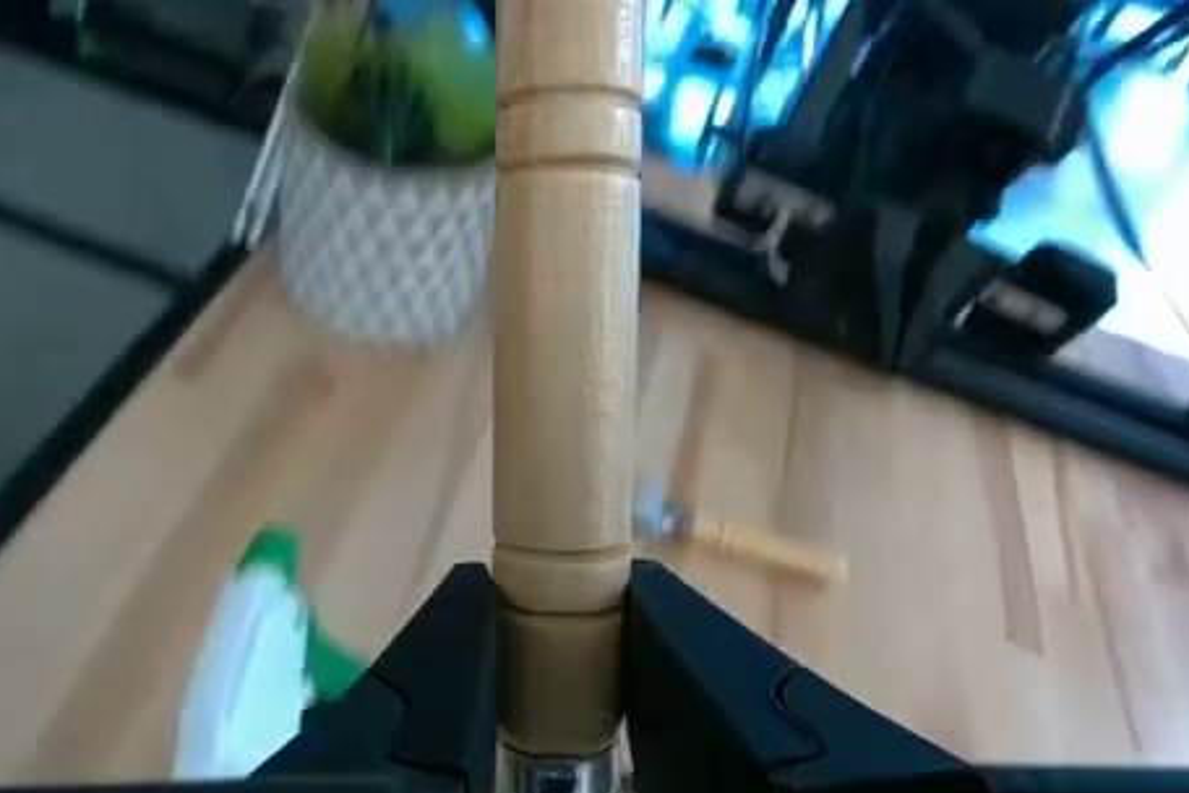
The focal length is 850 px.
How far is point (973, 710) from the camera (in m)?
0.452
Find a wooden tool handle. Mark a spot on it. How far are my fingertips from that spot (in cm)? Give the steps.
Where the fingertips would meet: at (574, 612), depth ≈ 10.9 cm
Wooden tool handle: at (799, 562), depth ≈ 47.7 cm
Ahead = object depth − fingertip depth = 47.7 − 10.9 = 36.8 cm
Right of the fingertips ≈ 16.2 cm
Down from the fingertips ≈ 3.5 cm
Straight-line distance = √(ahead² + right² + down²) = √(36.8² + 16.2² + 3.5²) = 40.4 cm
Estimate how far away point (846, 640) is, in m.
0.461
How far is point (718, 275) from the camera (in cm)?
60.6
